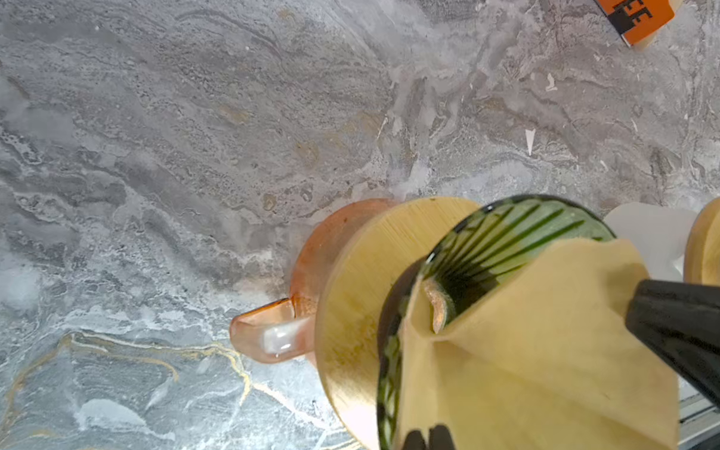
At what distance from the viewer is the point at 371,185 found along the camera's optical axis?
0.255 m

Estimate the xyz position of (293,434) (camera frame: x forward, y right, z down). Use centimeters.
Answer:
(24.0, -3.6, 11.1)

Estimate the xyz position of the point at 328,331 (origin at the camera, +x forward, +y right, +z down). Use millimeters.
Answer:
(145, -10, 35)

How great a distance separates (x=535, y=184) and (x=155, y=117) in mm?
248

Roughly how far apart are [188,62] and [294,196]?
0.082 metres

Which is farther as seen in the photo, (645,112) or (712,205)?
(645,112)

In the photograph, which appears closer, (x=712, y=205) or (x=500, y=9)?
(x=712, y=205)

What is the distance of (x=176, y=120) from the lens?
22.5cm

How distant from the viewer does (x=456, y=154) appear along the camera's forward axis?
272mm

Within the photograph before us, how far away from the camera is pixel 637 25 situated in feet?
1.008

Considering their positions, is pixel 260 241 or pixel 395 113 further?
pixel 395 113

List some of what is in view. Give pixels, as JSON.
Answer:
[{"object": "ribbed green glass dripper", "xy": [498, 243]}, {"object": "paper filter", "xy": [535, 379]}]

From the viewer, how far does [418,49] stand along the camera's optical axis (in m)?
0.264

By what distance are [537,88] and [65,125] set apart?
11.44 inches

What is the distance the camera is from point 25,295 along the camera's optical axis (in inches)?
8.17

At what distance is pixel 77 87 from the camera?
21.3 cm

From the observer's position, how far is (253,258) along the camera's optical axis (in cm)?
23.5

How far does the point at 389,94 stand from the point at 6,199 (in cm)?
19.3
